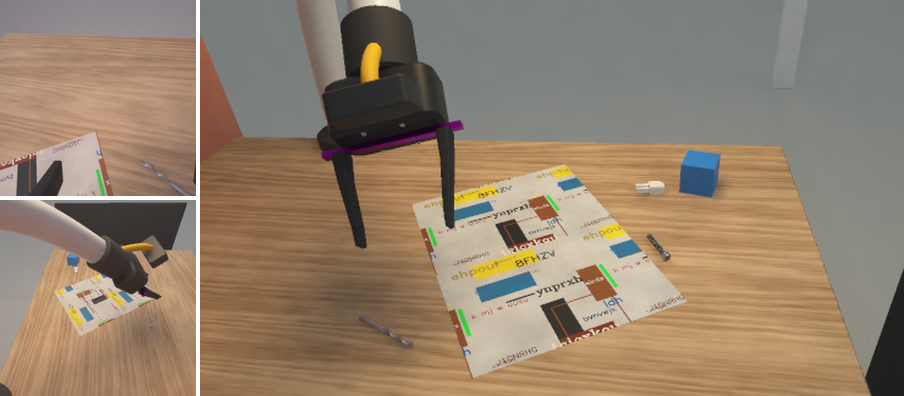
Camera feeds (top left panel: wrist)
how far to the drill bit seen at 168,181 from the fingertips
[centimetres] 10 cm, roughly.
